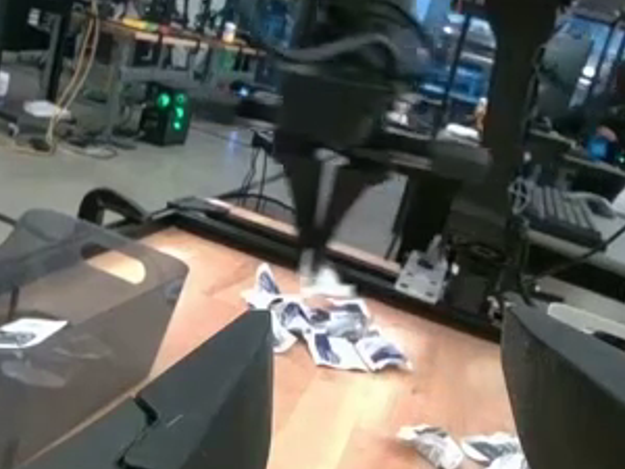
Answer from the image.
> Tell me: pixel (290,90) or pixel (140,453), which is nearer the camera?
pixel (140,453)
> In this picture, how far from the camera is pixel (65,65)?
4.667 metres
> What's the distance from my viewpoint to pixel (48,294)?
0.526 metres
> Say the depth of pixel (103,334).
0.403 metres
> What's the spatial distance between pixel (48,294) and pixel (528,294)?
0.522 metres
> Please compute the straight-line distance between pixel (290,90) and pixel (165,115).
5.066 metres
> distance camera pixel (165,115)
5.203 metres
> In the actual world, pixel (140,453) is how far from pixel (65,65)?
5.049 metres
